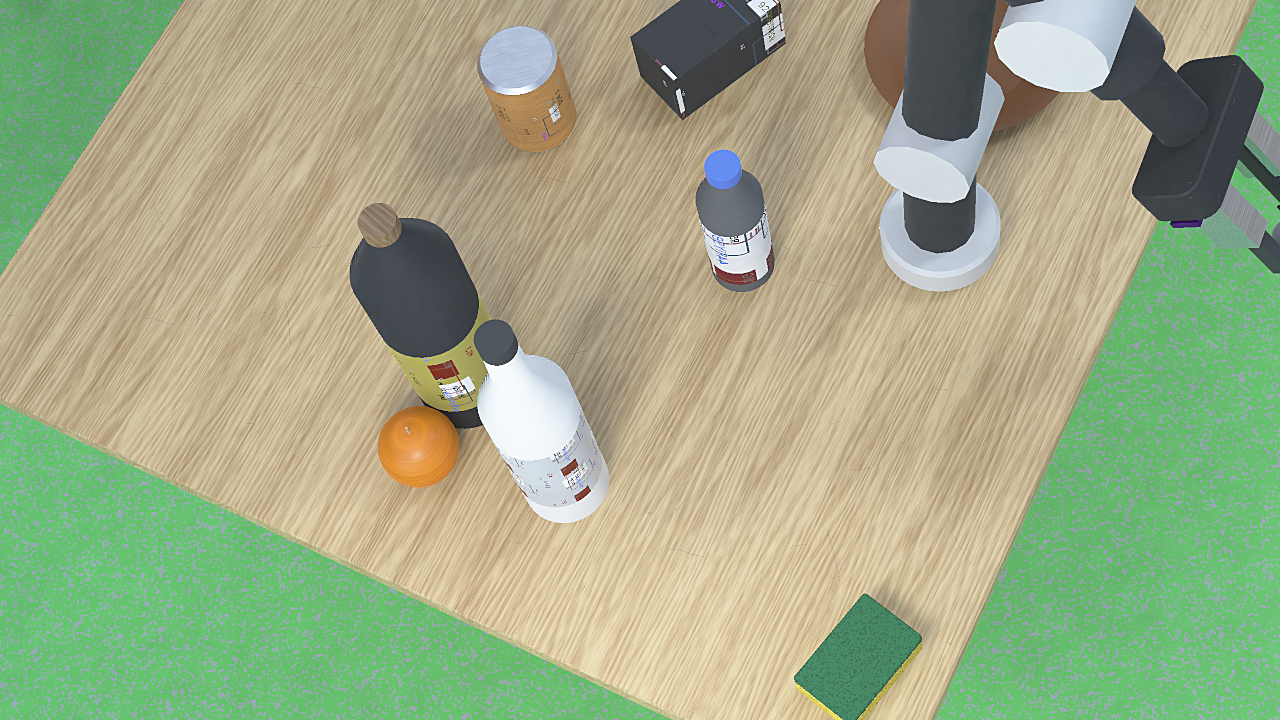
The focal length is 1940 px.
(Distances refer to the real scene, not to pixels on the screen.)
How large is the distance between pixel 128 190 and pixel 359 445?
0.374 meters

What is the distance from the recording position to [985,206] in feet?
5.595

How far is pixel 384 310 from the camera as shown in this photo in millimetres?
1517

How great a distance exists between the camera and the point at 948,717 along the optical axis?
2285 mm

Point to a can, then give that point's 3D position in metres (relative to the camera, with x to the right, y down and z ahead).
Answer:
(527, 88), at (-0.101, -0.243, 1.737)

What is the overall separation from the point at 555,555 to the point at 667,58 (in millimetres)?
467

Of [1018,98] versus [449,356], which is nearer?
[449,356]

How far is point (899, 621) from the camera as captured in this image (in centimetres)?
156.8

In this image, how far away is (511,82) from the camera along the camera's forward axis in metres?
1.740

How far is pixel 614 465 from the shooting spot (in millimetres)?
1693

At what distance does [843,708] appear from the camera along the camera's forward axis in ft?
5.070

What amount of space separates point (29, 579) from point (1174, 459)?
1467mm

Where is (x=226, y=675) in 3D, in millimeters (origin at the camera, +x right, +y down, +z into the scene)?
(-519, 396, 2436)

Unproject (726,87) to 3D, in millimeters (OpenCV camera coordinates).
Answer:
(82, -257, 1833)

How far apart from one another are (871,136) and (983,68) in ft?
1.142

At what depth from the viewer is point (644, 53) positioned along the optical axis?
1.786m

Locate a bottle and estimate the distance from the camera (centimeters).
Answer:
(734, 224), 163.0 centimeters

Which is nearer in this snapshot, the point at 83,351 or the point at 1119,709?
the point at 83,351

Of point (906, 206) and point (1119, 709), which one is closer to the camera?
point (906, 206)
